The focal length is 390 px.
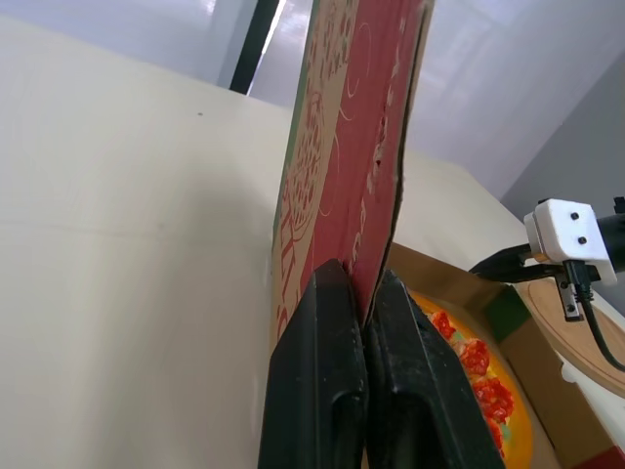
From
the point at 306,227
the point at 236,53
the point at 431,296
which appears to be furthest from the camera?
the point at 236,53

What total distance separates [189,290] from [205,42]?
2.244 feet

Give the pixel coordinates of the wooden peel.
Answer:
[559,340]

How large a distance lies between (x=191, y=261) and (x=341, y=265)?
0.232 meters

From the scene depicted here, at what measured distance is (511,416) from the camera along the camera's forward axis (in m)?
0.280

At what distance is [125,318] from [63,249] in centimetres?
6.8

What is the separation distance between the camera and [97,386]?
0.197 metres

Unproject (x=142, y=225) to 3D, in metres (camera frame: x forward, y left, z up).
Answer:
(0.304, 0.135, 0.009)

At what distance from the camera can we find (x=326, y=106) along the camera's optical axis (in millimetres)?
144

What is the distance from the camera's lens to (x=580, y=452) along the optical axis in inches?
11.39

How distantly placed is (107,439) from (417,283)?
0.946ft

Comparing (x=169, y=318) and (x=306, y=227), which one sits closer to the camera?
(x=306, y=227)

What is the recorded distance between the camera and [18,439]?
0.547 feet

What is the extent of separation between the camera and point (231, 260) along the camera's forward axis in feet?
1.039

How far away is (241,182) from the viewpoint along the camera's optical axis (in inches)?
16.83

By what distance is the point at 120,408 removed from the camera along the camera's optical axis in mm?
193

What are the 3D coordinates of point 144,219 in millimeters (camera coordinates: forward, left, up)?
(312, 137, 14)

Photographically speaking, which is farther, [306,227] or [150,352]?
[150,352]
